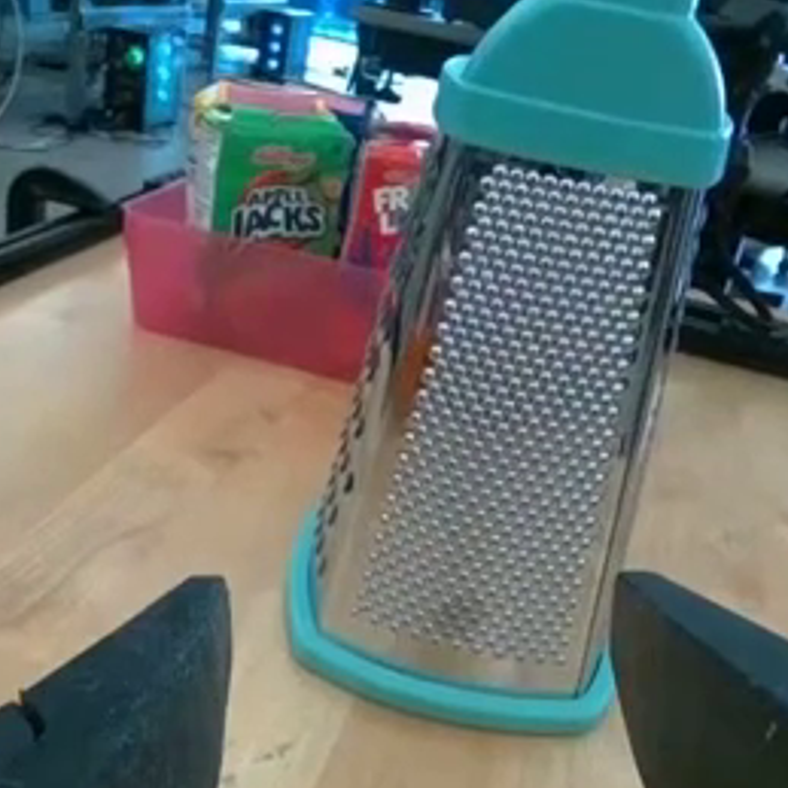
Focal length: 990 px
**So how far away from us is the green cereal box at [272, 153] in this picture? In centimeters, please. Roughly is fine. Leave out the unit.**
53

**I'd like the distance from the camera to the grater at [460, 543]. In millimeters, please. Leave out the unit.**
305

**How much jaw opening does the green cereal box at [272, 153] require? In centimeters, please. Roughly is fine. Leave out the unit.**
9

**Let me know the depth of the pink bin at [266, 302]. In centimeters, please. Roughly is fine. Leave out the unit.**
54

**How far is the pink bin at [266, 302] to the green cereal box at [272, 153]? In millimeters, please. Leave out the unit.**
80

